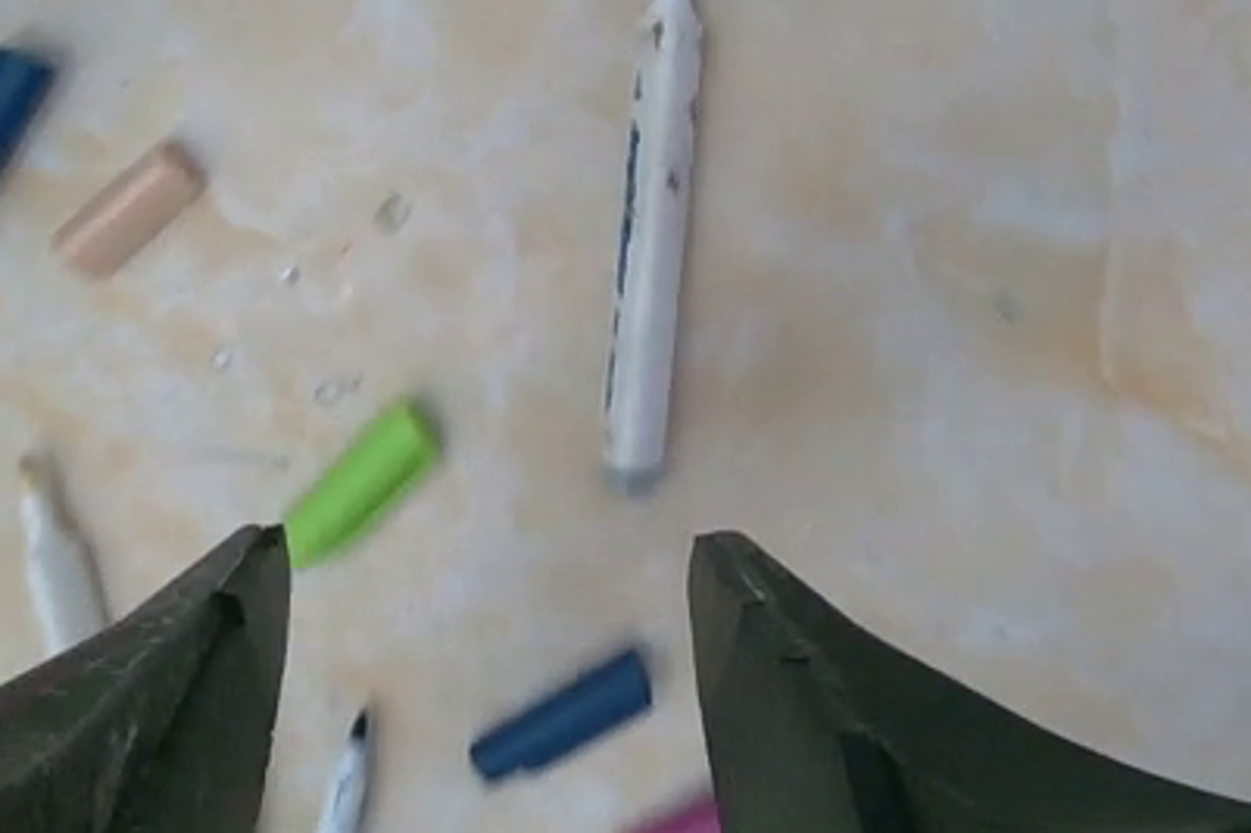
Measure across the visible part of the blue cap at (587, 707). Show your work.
Real size ≈ 4.1 cm
Edges: (479, 770), (647, 674)
Apparent size = √((647 - 479)² + (770 - 674)²) = 193 px
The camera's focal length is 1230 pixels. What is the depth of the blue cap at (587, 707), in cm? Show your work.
Distance = focal length × real size / apparent size = 1230 × 4.1 / 193 = 26.1 cm
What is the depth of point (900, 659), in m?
0.100
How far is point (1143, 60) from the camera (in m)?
0.230
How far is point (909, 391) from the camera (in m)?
0.243
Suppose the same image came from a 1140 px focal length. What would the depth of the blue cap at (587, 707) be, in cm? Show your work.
Distance = focal length × real size / apparent size = 1140 × 4.1 / 193 = 24.2 cm
